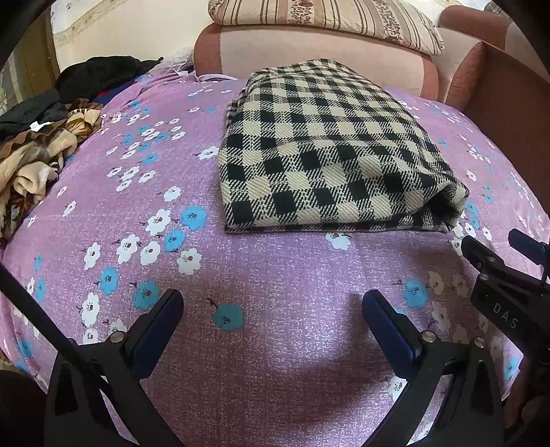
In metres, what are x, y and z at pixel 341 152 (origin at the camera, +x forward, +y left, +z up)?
(0.130, -0.046, 0.051)

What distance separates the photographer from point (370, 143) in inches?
5.39

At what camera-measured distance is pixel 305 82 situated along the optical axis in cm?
19.5

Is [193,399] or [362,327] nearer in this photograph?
[193,399]

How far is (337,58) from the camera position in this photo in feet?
1.40

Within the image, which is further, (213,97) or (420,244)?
(213,97)

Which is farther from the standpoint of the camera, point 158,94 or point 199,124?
point 158,94

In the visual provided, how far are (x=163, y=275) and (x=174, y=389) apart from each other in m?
0.08

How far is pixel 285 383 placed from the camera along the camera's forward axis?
0.293 ft

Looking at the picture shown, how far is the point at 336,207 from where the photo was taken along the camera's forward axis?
0.417 feet

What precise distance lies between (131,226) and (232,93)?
34.2cm

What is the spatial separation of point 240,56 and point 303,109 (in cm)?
47.3

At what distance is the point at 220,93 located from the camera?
1.200 ft

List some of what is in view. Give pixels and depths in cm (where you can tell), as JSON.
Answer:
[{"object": "purple flowered sheet", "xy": [275, 344], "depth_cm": 10.4}, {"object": "pink padded headboard", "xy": [309, 47]}, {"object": "black-and-cream checked garment", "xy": [329, 154], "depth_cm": 13.3}, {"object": "striped pillow", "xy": [327, 13]}]

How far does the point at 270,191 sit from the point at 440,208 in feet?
0.48

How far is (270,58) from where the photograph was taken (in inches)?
17.34

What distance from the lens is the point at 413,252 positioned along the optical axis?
13.6 centimetres

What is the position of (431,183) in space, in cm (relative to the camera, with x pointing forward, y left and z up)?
(10.8, -10.4, 3.0)
